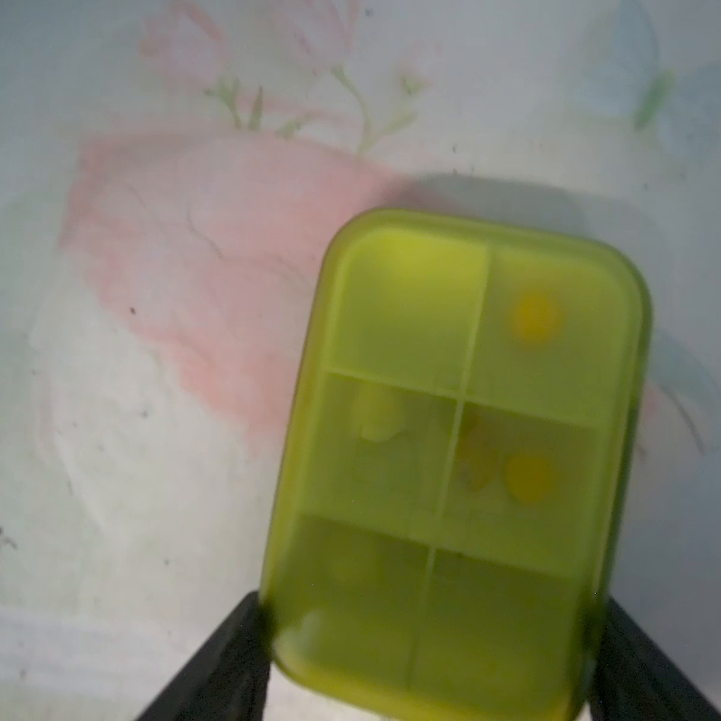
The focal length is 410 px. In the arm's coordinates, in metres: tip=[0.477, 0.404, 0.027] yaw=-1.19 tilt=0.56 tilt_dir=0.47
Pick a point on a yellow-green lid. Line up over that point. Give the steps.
Yellow-green lid: pixel (462, 331)
Where the gripper would land: (417, 587)
Error right in the picture ≈ 0.011 m
Error up in the picture ≈ 0.057 m
Picture right, in the arm's axes = (cos(yaw), sin(yaw)) = (cos(-1.19), sin(-1.19)) = (0.372, -0.928)
Picture up, in the arm's axes = (-sin(yaw), cos(yaw)) = (0.928, 0.372)
Move = error right * picture right + error up * picture up = 0.011 * (0.372, -0.928) + 0.057 * (0.928, 0.372) = (0.057, 0.011) m
Target = tip + move = (0.477, 0.404) + (0.057, 0.011) = (0.534, 0.415) m
Distance to move = sqrt(0.057^2 + 0.011^2) = 0.058 m
Lined up already (within 0.02 m)? 0.058 >= 0.02, so no
